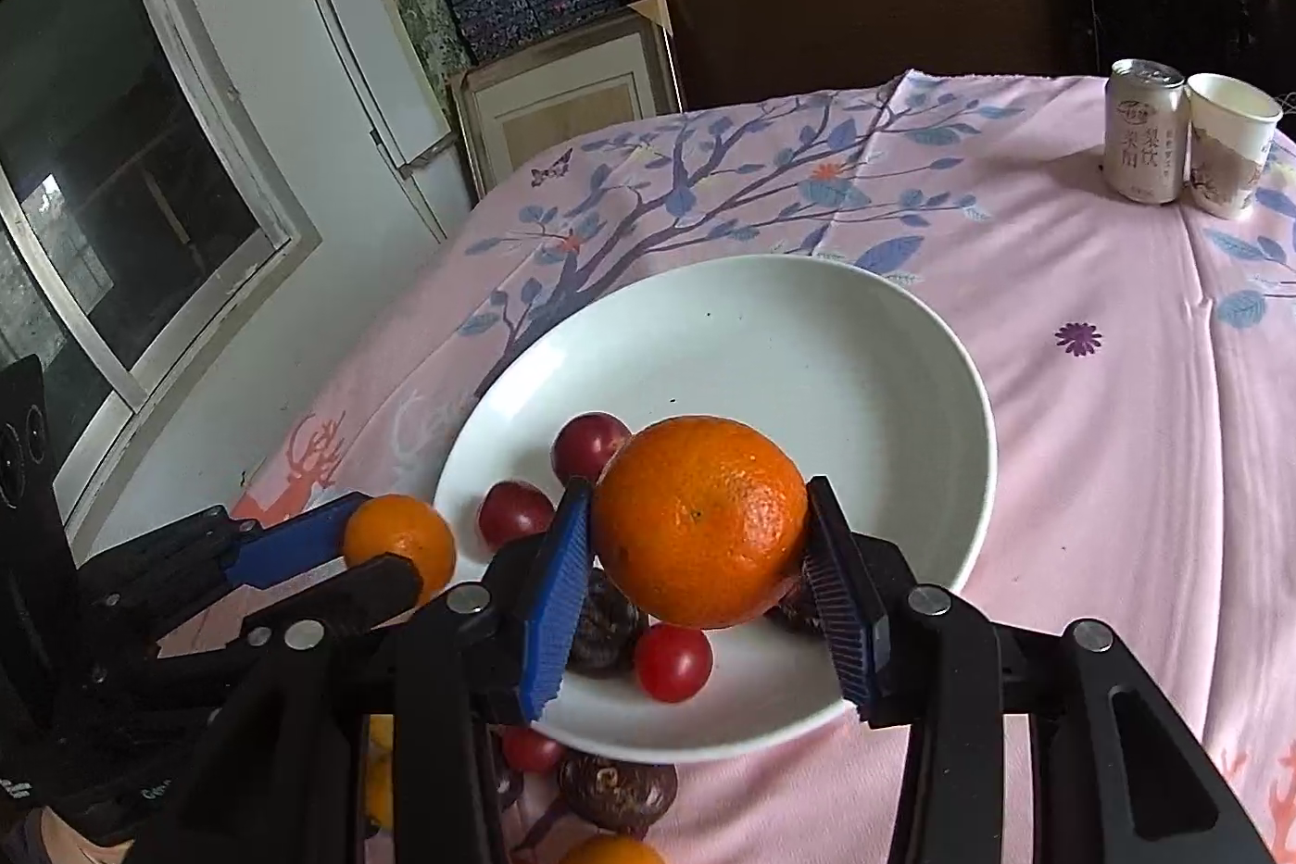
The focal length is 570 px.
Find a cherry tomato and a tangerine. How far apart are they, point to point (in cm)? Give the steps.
Cherry tomato: at (673, 658), depth ≈ 17.2 cm
Tangerine: at (698, 504), depth ≈ 10.2 cm
Gap across the image ≈ 7.7 cm
Depth gap = 17.2 - 10.2 = 7.0 cm
Total distance = sqrt(gap across the image^2 + depth gap^2) = sqrt(7.7^2 + 7.0^2) = 10.4 cm
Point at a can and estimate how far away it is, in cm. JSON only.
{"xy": [1147, 119], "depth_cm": 26.1}
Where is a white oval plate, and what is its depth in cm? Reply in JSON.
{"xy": [827, 357], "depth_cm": 28.3}
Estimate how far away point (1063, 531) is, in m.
0.186
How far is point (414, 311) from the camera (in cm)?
48.6
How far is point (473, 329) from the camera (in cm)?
43.4
